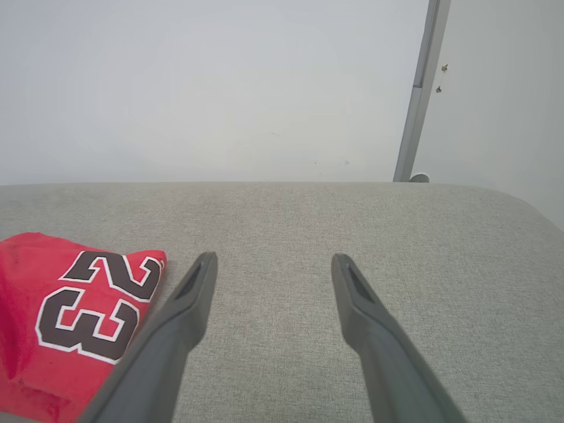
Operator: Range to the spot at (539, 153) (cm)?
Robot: 63.6 cm
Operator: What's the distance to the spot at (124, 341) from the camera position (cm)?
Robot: 21.0 cm
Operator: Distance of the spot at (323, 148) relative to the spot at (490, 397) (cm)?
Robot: 48.7 cm
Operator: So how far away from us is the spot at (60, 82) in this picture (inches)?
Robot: 21.1 in
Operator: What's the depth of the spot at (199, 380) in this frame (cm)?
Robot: 20.9 cm
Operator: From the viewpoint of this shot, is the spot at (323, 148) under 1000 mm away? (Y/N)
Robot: Y
